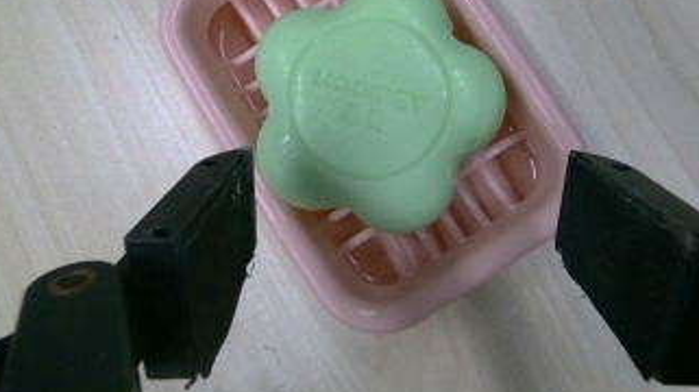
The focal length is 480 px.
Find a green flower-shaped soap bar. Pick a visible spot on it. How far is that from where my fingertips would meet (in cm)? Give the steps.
Where the fingertips would meet: pixel (398, 171), depth ≈ 11.2 cm
Green flower-shaped soap bar: pixel (386, 94), depth ≈ 11.2 cm
Forward = object depth - fingertip depth = 11.2 - 11.2 = 0.0 cm
Right of the fingertips ≈ -0.3 cm
Down from the fingertips ≈ -1.8 cm
Total distance = √(forward² + right² + down²) = √(0.0² + (-0.3)² + (-1.8)²) = 1.8 cm
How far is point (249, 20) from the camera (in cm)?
15.3
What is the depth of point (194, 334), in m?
0.068
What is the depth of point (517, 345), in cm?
15.5
